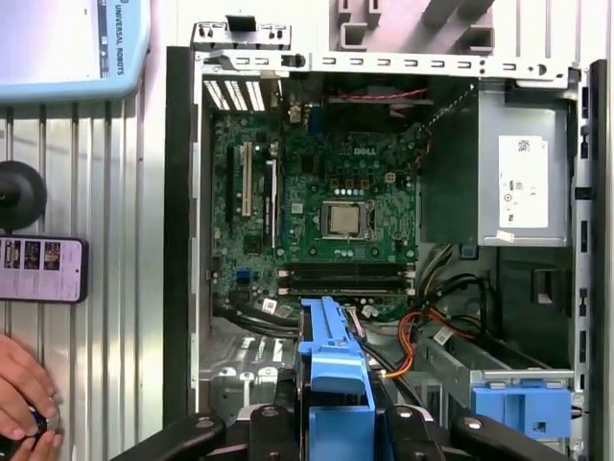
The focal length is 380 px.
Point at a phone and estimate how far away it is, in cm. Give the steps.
Pixel: (43, 269)
Endpoints: (42, 302), (44, 237)
Size in the image = √((44 − 42)² + (302 − 237)²) = 65 px
Real size ≈ 7.8 cm
Distance = focal length × real size ÷ size in the image = 380 × 7.8 ÷ 65 = 45.6 cm
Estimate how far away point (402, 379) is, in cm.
37.7
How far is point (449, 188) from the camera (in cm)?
38.2
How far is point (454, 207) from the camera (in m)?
0.371
